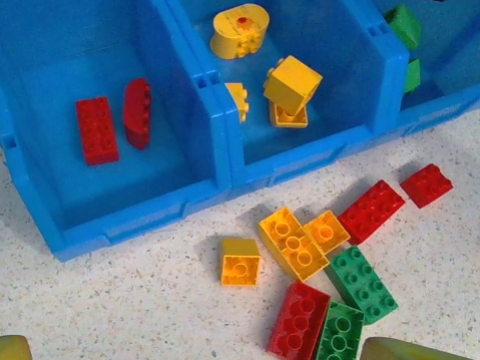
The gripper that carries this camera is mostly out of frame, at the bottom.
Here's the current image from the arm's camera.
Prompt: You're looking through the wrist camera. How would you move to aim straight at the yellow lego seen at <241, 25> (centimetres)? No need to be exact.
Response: Right by 5 cm / up by 6 cm.

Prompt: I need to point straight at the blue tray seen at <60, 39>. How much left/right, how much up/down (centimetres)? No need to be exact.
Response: Left by 14 cm / up by 5 cm.

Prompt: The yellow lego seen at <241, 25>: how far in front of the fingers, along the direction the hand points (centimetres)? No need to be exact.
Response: About 39 cm.

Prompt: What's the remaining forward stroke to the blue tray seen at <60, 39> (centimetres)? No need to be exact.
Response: About 36 cm.

